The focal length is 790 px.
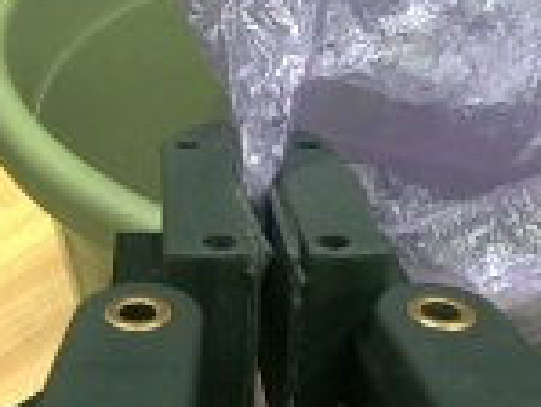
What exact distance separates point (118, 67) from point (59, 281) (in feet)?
0.567

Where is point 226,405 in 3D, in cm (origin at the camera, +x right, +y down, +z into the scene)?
(-0.5, 2.2, 8.5)

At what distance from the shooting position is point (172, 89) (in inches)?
11.06

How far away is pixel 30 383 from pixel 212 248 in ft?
0.948

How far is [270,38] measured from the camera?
0.123 meters

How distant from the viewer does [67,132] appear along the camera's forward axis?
0.229 metres

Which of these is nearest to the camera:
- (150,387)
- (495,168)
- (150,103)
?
(150,387)

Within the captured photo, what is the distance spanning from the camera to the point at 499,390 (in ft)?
0.214

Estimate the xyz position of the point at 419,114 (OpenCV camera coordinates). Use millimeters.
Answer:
(23, -14, 126)

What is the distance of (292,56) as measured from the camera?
11.9 cm

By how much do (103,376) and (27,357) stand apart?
31.2 centimetres

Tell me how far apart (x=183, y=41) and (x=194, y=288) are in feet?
0.692

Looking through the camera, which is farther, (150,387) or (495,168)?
(495,168)

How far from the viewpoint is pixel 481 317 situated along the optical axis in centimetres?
7.5

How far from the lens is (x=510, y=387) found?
0.066 metres

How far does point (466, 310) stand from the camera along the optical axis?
0.077 metres

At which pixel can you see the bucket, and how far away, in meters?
(81, 89), 0.239 meters
